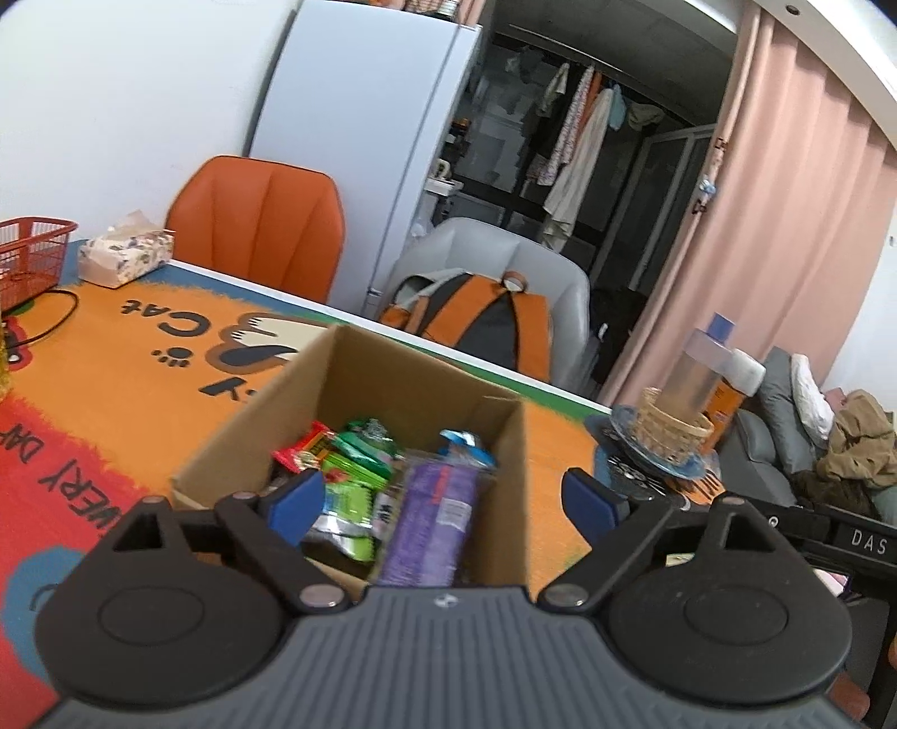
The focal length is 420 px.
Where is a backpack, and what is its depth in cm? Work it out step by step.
Location: (484, 317)
Edge pixels: (403, 281), (550, 334)
Size in pixels = √((550 − 403)² + (334 − 281)²) = 156 px
True size ≈ 33.8 cm
Depth = focal length × true size / size in pixels = 420 × 33.8 / 156 = 91.0 cm
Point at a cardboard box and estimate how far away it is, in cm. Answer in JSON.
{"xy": [350, 373], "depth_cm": 32.3}
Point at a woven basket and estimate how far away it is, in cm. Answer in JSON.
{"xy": [671, 439], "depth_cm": 46.0}
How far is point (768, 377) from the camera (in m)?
1.70
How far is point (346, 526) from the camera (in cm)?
21.5
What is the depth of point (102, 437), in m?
0.24
